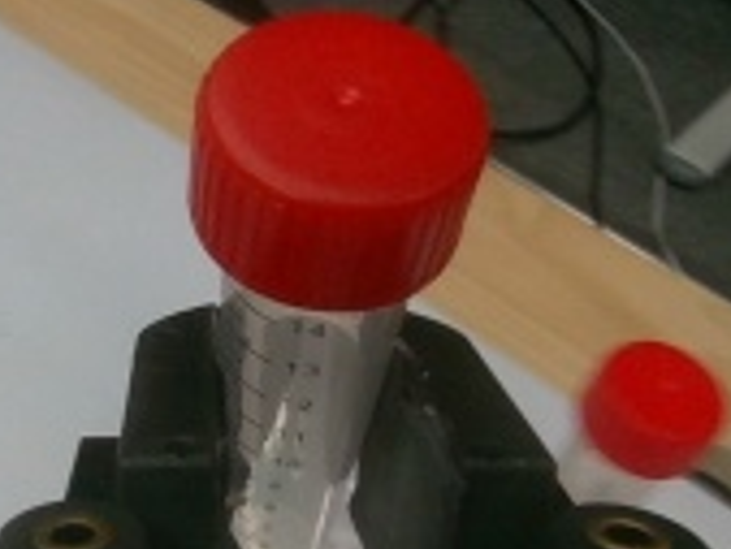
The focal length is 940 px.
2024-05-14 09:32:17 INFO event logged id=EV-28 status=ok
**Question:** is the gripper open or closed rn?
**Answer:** The jaws look closed around the capped tube.

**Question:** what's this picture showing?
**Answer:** It shows a red-capped clear plastic tube between black gripper jaws, with a second red-capped tube in the background.

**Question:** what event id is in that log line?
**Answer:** The event id is EV-28.

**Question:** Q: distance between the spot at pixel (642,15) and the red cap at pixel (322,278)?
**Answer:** about 1.714 meters

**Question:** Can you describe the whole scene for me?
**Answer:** A clear graduated tube with a ribbed red screw cap sits between two black gripper jaws. Another red-capped tube is off to the right, blurry, on a white surface with a wood-look edge. Cables are visible on the dark floor beyond the table.

